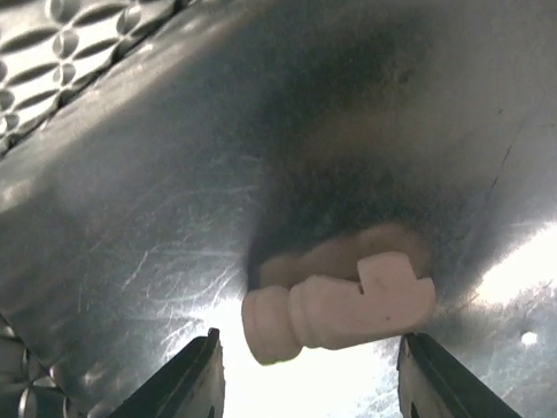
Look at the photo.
depth of the surface at [28, 91]:
0.09 m
depth reading for the surface at [78, 133]:
0.11 m
sensor-to-surface at [376, 335] distance:
0.09 m
range the surface at [91, 141] to the surface at [376, 335]:
0.08 m
